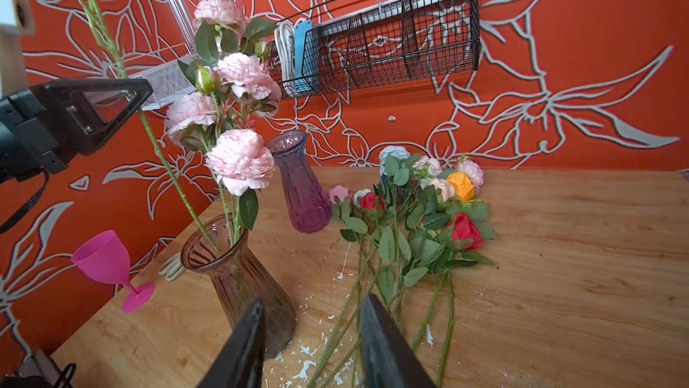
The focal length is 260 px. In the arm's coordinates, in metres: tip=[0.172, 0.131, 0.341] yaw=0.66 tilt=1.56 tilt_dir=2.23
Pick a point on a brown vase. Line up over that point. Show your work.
Brown vase: pixel (241, 279)
Where the gripper would land: below the picture
Error right in the picture: about -0.165 m
Error up in the picture: about 0.192 m
Picture right, in the arm's axes = (cos(yaw), sin(yaw)) = (cos(0.66), sin(0.66)) = (0.790, 0.613)
Picture up, in the arm's axes = (-sin(yaw), cos(yaw)) = (-0.613, 0.790)
Move = error right * picture right + error up * picture up = -0.165 * (0.790, 0.613) + 0.192 * (-0.613, 0.790) = (-0.248, 0.051) m
Target = tip + move = (0.172, 0.131) + (-0.248, 0.051) = (-0.076, 0.182) m
Distance to move = sqrt((-0.248)^2 + 0.051^2) = 0.253 m
Lined up already (within 0.02 m)? 0.253 >= 0.02, so no
